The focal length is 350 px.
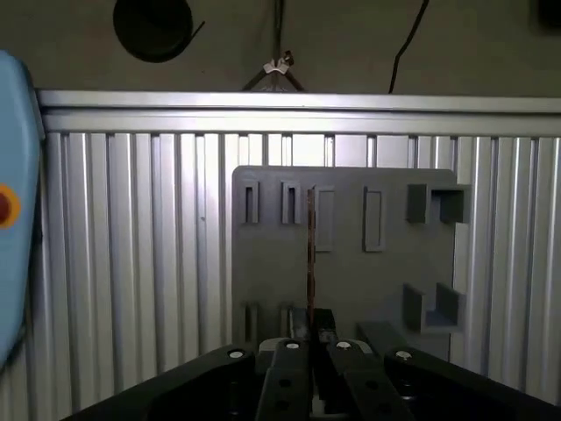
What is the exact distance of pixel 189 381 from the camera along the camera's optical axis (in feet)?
0.308

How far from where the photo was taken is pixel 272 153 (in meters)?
0.314

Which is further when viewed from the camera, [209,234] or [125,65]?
[125,65]

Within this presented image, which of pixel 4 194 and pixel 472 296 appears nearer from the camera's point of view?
pixel 4 194

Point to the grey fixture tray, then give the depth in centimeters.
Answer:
(351, 281), 31.9 centimeters

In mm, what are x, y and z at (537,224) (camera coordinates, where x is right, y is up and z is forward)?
(249, -10, 332)

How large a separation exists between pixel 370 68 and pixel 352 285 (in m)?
1.012

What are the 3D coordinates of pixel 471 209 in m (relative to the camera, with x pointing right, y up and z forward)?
(0.181, 0.005, 0.327)

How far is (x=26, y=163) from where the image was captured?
27.4 cm

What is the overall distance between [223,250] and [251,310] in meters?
0.060

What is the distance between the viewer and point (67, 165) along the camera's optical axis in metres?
0.309

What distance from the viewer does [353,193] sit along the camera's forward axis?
312mm

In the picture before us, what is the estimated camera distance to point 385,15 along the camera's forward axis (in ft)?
3.723

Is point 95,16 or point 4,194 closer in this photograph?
point 4,194

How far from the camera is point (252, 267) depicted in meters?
0.313

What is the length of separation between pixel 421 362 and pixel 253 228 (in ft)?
0.699

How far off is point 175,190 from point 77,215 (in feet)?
0.297

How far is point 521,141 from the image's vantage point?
325 millimetres
